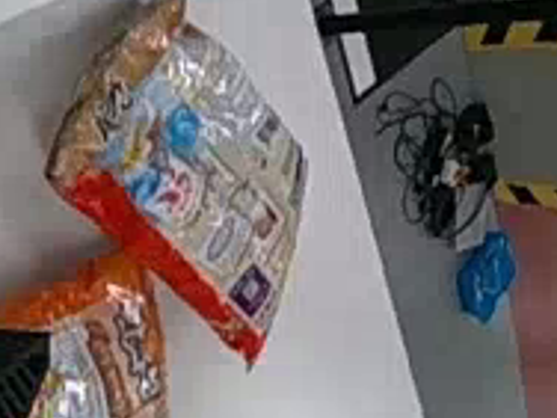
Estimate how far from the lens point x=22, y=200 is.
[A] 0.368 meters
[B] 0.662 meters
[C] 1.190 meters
A
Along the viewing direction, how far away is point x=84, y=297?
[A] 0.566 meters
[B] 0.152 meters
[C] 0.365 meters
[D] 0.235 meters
C
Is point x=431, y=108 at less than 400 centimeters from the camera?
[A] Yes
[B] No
A
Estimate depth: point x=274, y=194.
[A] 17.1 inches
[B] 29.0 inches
A
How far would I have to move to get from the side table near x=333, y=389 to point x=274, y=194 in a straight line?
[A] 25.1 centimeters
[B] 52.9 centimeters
A
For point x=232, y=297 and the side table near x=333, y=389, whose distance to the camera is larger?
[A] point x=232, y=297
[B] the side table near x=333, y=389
B
